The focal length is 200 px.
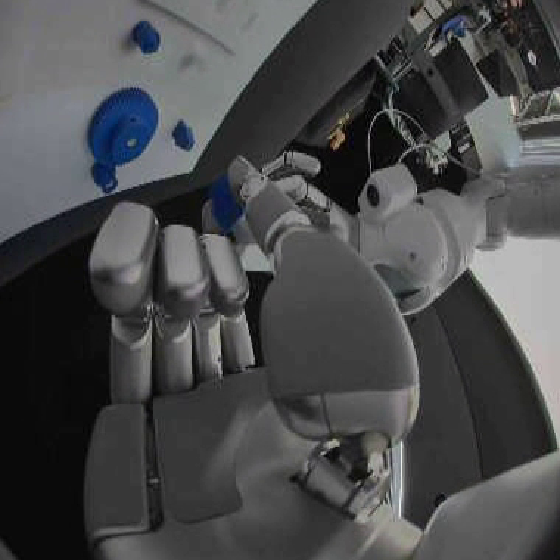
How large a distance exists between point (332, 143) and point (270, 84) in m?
1.854

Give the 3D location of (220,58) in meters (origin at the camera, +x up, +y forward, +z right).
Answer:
(0.161, 0.129, -0.049)

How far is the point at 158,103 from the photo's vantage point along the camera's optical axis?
122 millimetres

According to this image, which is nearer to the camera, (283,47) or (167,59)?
(167,59)

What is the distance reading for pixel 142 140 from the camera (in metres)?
0.118

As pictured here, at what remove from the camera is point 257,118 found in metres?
0.304

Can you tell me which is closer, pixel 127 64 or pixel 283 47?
pixel 127 64

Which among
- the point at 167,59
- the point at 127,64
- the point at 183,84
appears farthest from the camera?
the point at 183,84

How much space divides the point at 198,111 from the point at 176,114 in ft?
0.103

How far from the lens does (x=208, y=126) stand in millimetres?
209

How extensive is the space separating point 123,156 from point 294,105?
1.216 ft

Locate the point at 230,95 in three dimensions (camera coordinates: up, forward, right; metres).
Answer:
(0.176, 0.189, -0.054)

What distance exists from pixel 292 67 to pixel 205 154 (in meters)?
0.176

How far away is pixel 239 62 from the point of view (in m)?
0.152

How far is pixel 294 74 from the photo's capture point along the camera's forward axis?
0.250 meters

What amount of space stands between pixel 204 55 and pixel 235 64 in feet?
0.154

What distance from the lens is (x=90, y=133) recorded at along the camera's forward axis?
84 millimetres

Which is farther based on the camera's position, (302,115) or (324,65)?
(302,115)

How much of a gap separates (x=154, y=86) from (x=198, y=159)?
17.3cm

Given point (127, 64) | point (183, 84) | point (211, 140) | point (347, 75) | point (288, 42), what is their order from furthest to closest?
point (347, 75) > point (211, 140) > point (288, 42) > point (183, 84) > point (127, 64)

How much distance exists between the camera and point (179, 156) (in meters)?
0.215

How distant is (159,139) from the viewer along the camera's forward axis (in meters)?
0.160

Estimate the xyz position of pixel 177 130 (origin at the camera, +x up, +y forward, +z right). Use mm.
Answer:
(124, 164, -104)
